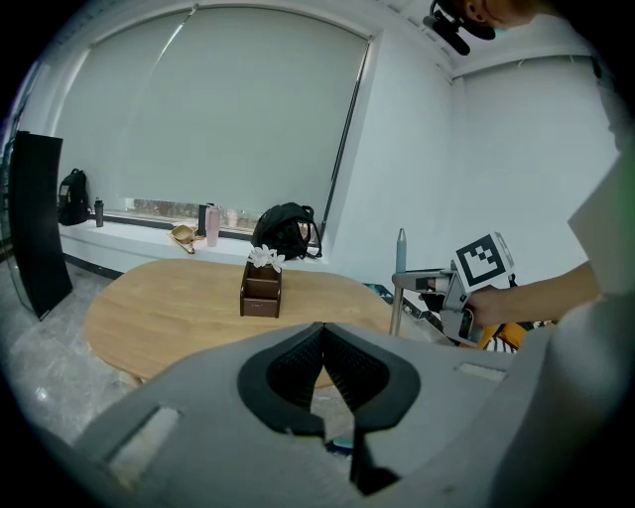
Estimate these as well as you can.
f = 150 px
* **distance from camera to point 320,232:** 1.194 m
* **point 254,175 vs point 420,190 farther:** point 420,190
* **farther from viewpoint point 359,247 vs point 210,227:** point 359,247
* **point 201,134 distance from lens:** 0.679 m
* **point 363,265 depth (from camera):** 1.128 m
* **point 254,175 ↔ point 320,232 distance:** 0.646 m
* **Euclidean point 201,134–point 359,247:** 1.350 m
